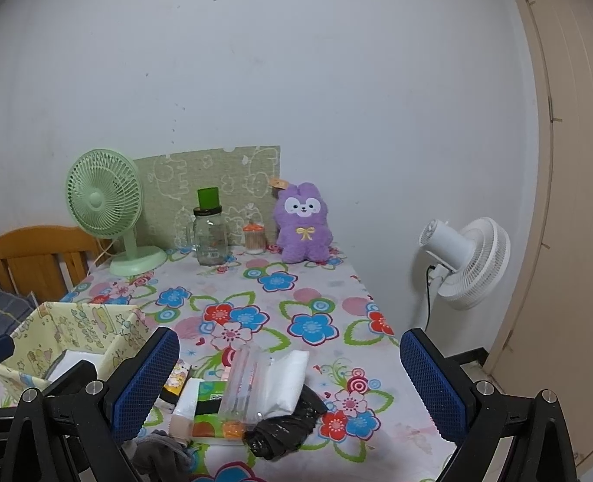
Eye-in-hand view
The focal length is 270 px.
(1) Pixel (164, 156) is how far from the yellow fabric box at (74, 339)? Reply in plain English.
Solution: The 3D distance between the yellow fabric box at (74, 339) and pixel (164, 156) comes to 554 mm.
(2) Guess how far pixel (205, 248) is from the lens. Reply in plain English.
Solution: The distance between the camera and pixel (205, 248) comes out to 623 mm.
(3) At what distance from the camera does the yellow fabric box at (74, 339) appear? Reply in plain English.
Solution: The yellow fabric box at (74, 339) is at a depth of 280 mm.
(4) closer one? pixel (145, 327) / pixel (306, 362)
Reply in plain English.
Solution: Measured from the camera, the closer of pixel (145, 327) and pixel (306, 362) is pixel (306, 362).
